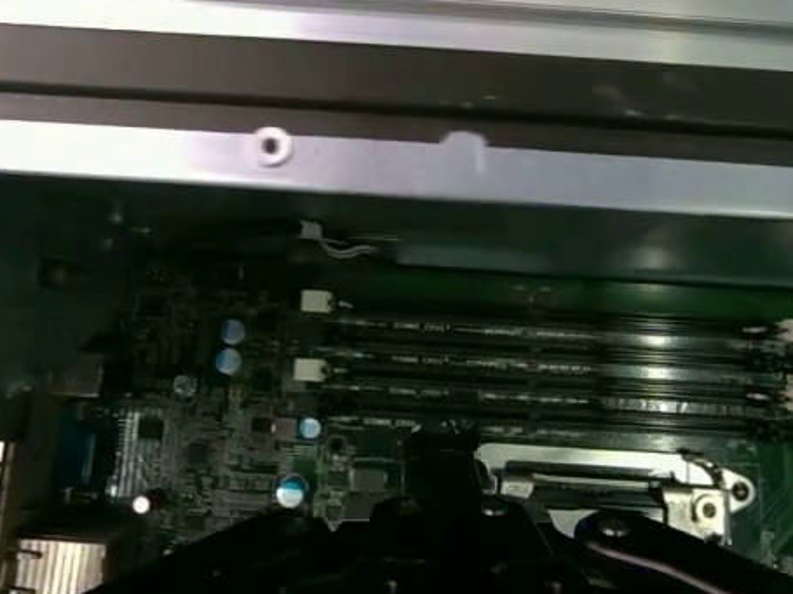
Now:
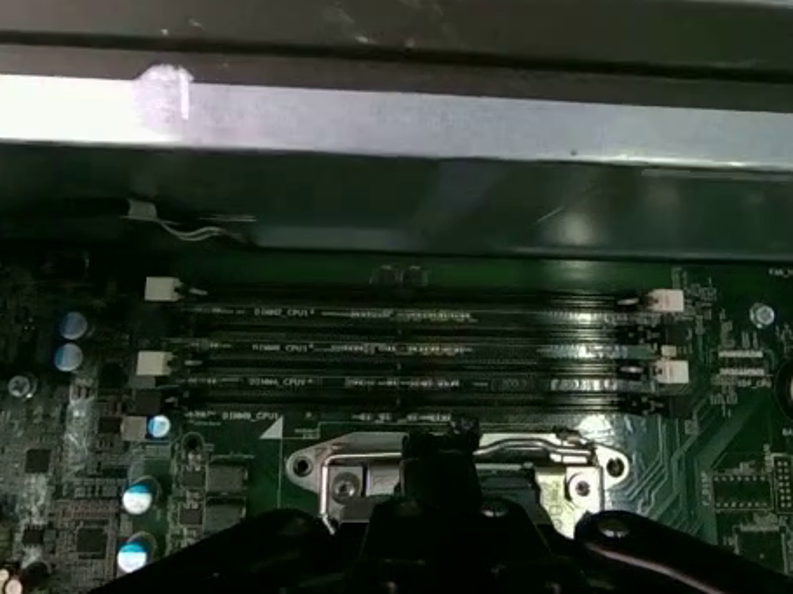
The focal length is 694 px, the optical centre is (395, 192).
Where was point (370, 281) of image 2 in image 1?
[503, 300]
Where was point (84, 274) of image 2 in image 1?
[239, 284]
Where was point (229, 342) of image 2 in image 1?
[371, 352]
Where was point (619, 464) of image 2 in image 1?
[744, 488]
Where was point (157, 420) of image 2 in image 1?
[308, 422]
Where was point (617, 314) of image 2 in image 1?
[743, 341]
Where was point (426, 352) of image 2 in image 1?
[555, 370]
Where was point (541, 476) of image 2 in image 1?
[668, 496]
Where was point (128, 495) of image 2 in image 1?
[281, 490]
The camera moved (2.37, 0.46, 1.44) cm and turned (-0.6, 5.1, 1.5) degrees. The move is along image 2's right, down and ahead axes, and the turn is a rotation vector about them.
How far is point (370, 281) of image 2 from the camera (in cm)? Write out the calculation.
Match in image 1: (503, 300)
Lens distortion: small
With the camera's turn undone = (503, 300) rotated by (0.6, -5.1, -1.5) degrees = (443, 290)
Parallax in x = 443 - 370 = 73 px
Pixels from centre = 443 - 395 = 48 px
Depth = (focal length * move right - pixels from centre * move ahead) / parallax = (694 * 2.37 - 48 * 1.44) / 73 = (1644.78 - 69.12) / 73 = 1575.66 / 73 = 21.6 cm
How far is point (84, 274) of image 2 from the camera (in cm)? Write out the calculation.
Match in image 1: (239, 284)
Lens distortion: small
With the camera's turn undone = (239, 284) rotated by (0.6, -5.1, -1.5) degrees = (175, 284)
Parallax in x = 175 - 84 = 91 px
Pixels from centre = 175 - 395 = -220 px
Depth = (focal length * move right - pixels from centre * move ahead) / parallax = (694 * 2.37 - (-220) * 1.44) / 91 = (1644.78 - (-316.8)) / 91 = 1961.58 / 91 = 21.6 cm
